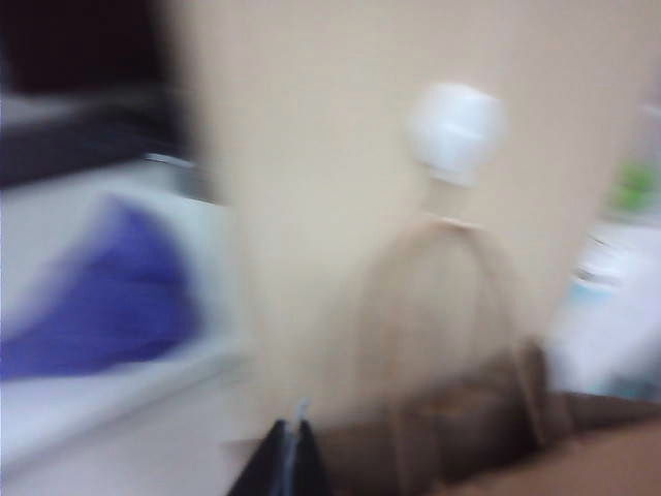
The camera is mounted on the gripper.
**Question:** camera to point (168, 36) distance pls
**Answer:** 553 mm

**Question:** the depth at point (557, 138)?
**Answer:** 200 mm

**Question:** From where the camera stands, is point (180, 363) or point (106, 34) closer?
**Answer:** point (180, 363)

**Question:** depth of point (18, 416)
**Answer:** 345 mm

**Question:** Judging from the image, how far is point (46, 191) from point (557, 138)?
**Answer:** 529 mm

